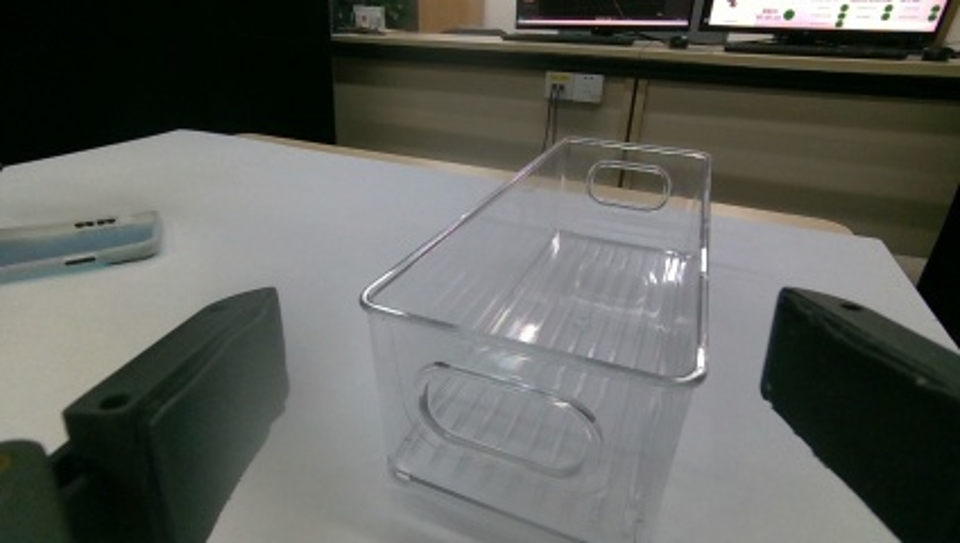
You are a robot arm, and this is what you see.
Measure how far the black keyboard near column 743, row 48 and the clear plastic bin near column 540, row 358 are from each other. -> 1635 mm.
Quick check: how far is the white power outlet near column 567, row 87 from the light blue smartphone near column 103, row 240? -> 1354 mm.
